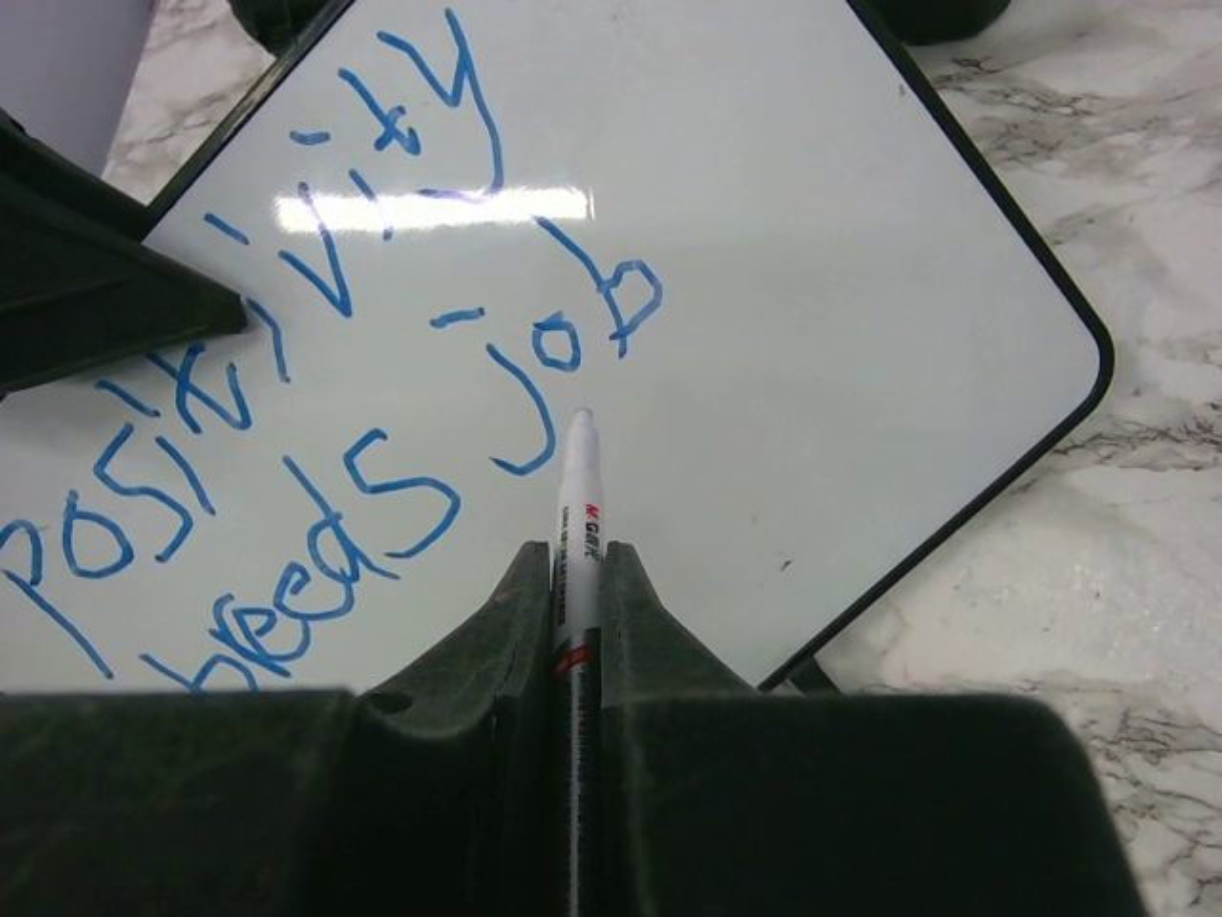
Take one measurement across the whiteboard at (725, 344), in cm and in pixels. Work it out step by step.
Physical size ≈ 34.6 cm
Edge pixels: (197, 344), (1106, 344)
Size in the image = 1106 - 197 = 909 px
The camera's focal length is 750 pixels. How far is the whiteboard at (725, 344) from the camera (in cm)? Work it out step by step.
Depth = focal length * physical size / size in the image = 750 * 34.6 / 909 = 28.5 cm
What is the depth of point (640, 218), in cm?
26.6
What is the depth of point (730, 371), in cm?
29.4
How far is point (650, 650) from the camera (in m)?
0.093
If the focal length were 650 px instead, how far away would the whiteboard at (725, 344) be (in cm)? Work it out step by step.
Depth = focal length * physical size / size in the image = 650 * 34.6 / 909 = 24.7 cm
